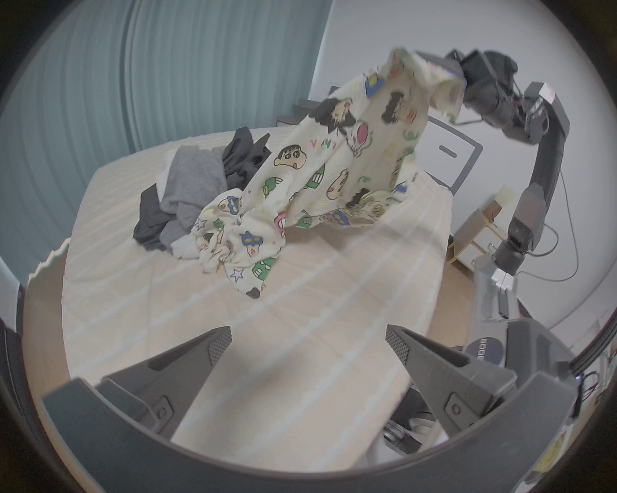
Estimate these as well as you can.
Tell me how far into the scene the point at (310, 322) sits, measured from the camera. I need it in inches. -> 10.2 inches
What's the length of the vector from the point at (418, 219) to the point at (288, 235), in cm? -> 52.2 centimetres
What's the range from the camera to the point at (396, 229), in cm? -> 49.0 centimetres
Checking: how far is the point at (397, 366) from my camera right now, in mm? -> 226 millimetres
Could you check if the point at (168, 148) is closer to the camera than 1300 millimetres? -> yes
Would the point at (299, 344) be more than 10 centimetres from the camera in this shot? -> yes
